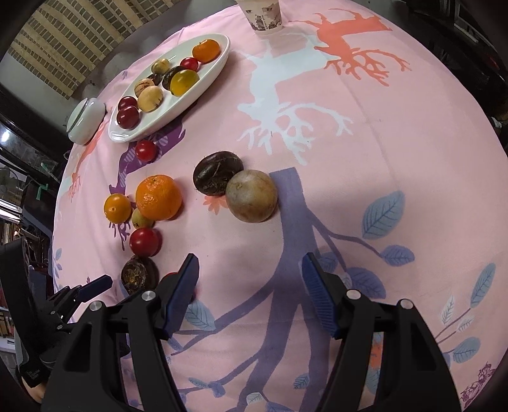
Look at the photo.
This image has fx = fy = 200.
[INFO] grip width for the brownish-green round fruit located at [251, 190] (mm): 38
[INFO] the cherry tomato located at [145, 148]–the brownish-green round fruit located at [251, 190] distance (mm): 166
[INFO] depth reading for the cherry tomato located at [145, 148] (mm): 212
